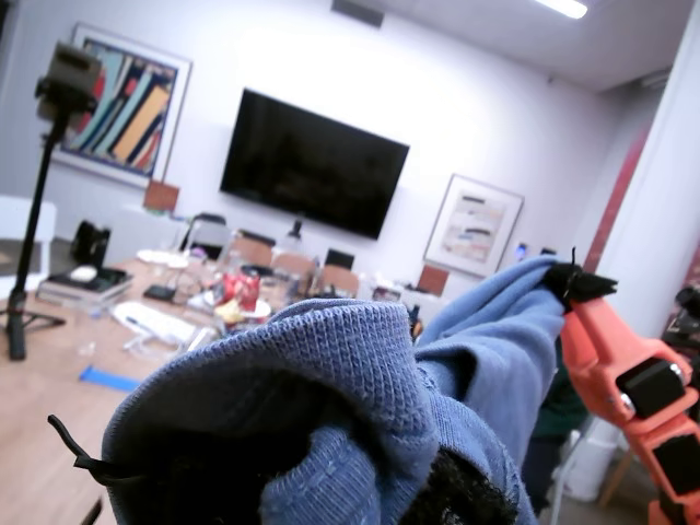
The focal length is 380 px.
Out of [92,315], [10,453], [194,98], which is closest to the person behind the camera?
[10,453]

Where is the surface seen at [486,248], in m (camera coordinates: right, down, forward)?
(1.342, -0.111, 3.765)

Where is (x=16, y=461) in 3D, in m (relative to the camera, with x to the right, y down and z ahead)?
(-0.454, 0.273, 0.507)

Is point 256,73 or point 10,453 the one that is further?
point 256,73

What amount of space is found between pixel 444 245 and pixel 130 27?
337.0 cm

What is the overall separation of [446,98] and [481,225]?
1247 millimetres

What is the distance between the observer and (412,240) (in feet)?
12.134

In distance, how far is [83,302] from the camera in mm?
990

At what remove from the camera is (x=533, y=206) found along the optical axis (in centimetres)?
373.0

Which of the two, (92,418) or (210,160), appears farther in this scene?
(210,160)

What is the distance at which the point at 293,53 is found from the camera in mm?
3352

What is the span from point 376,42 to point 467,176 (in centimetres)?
148.1

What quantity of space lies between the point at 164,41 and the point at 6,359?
3.397 meters

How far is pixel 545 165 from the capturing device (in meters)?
3.695

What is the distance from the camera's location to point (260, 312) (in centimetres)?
125.5

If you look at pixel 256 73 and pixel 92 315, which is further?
pixel 256 73

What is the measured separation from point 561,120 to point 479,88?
34.29 inches

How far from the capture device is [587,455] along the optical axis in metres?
2.129

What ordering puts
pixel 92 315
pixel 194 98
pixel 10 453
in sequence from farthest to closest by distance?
1. pixel 194 98
2. pixel 92 315
3. pixel 10 453

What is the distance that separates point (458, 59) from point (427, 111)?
0.540m

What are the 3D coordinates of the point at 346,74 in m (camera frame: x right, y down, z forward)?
(-0.045, -1.671, 3.424)

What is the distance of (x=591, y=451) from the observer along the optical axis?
2.126m

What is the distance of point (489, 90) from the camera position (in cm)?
357.0
